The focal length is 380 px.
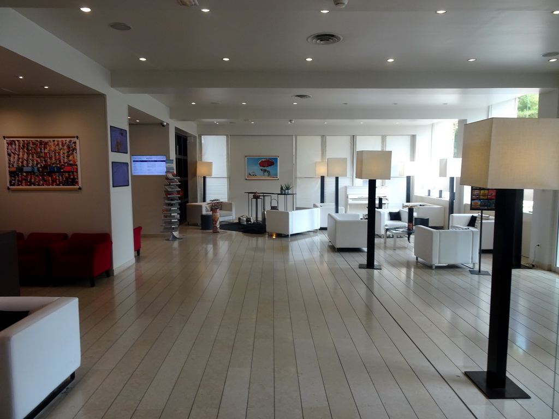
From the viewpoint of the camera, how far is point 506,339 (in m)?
2.97

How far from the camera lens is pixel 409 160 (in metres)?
13.4

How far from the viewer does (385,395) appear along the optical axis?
2.91 meters

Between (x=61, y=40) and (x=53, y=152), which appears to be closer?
(x=61, y=40)

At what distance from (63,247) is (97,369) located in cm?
328

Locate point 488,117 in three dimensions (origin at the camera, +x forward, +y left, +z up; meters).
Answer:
(9.62, -5.29, 2.34)

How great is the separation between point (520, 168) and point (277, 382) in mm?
2439

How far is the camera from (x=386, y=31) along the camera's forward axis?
14.6 feet

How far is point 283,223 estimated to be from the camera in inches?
396

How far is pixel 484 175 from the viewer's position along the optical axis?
8.95 ft

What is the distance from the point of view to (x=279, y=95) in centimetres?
827

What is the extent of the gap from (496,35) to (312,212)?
673 cm

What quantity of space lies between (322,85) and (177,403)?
5.14 meters

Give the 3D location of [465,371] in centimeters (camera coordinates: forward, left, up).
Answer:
(328, -160, -139)

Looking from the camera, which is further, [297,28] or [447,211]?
[447,211]

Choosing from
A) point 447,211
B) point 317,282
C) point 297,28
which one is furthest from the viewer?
point 447,211

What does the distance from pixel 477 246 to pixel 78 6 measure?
271 inches

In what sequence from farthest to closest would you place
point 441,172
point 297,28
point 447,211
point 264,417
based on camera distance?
point 447,211
point 441,172
point 297,28
point 264,417

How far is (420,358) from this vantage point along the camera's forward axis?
3.50 metres

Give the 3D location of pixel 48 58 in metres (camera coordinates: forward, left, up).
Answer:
(4.44, 2.69, 1.76)

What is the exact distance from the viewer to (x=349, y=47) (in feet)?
16.4

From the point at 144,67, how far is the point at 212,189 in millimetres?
7695

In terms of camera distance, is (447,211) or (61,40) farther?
(447,211)
